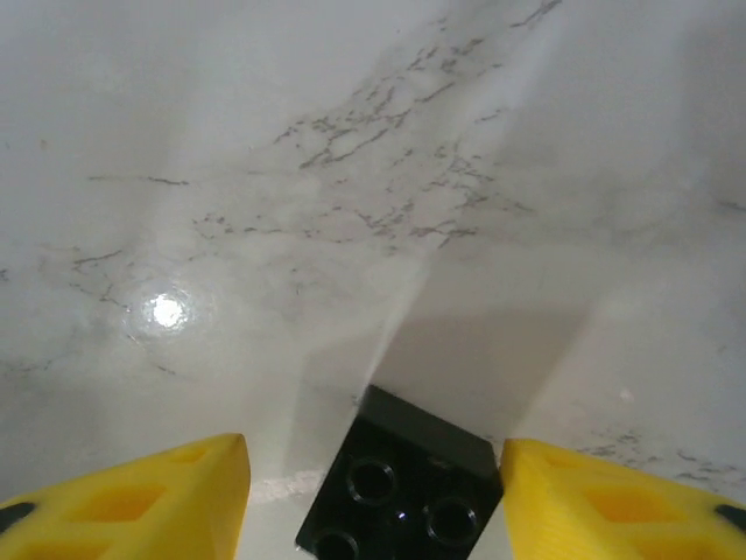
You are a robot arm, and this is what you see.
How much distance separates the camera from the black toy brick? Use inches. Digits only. 3.5
